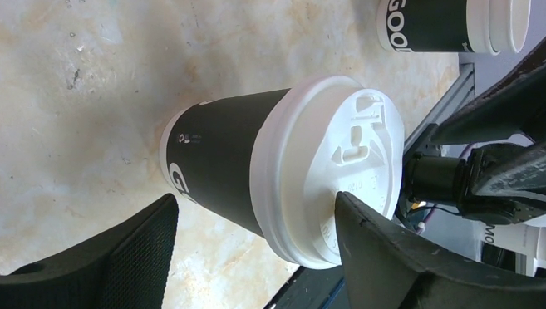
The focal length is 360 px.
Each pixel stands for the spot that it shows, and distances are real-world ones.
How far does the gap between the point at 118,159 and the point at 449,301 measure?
0.182m

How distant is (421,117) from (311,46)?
275 millimetres

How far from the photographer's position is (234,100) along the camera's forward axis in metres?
0.190

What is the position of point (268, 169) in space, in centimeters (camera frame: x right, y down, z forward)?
(-0.2, 0.5, 13.5)

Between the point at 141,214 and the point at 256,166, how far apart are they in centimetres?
4.7

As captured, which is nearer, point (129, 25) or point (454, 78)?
point (129, 25)

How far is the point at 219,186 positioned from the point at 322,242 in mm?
53

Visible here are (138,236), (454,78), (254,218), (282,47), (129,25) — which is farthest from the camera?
(454,78)

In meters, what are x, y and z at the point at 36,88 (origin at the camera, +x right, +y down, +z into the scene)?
(-0.113, -0.032, 0.166)

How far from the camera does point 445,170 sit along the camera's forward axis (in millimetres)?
448

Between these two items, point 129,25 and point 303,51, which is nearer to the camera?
point 129,25

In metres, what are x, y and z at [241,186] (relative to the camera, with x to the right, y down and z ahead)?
(-0.013, 0.013, 0.150)

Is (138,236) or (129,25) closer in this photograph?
(138,236)

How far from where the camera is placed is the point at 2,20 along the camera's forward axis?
153 millimetres

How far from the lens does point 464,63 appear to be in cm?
67.0

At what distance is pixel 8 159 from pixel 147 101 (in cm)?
7.7

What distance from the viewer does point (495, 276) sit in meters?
0.066

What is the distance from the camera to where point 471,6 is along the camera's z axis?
1.076ft

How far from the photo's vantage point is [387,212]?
7.08 inches

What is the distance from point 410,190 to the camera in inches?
18.71

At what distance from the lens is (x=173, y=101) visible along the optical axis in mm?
222

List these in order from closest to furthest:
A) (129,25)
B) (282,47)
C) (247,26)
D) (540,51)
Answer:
(540,51) < (129,25) < (247,26) < (282,47)
